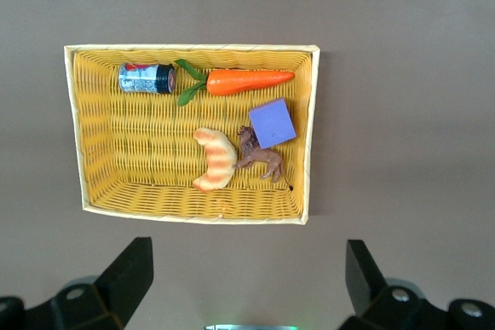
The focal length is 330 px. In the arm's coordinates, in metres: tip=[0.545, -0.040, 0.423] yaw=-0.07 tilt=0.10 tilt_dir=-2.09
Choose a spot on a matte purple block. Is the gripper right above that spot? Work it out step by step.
Matte purple block: pixel (271, 121)
Going straight down, the gripper lands at: (275, 118)
Gap right in the picture ~ -0.007 m
Gap up in the picture ~ -0.004 m
Picture right, in the arm's axes = (cos(yaw), sin(yaw)) = (cos(-0.07), sin(-0.07)) = (0.998, -0.070)
Picture up, in the arm's axes = (-sin(yaw), cos(yaw)) = (0.070, 0.998)
Move = gap right * picture right + gap up * picture up = -0.007 * (0.998, -0.070) + (-0.004) * (0.070, 0.998) = (-0.007, -0.004) m
Goal = tip + move = (0.545, -0.040) + (-0.007, -0.004) = (0.538, -0.044) m
Length of the move = sqrt((-0.007)**2 + (-0.004)**2) = 0.008 m
Lined up (within 0.02 m)? 0.008 < 0.02, so yes
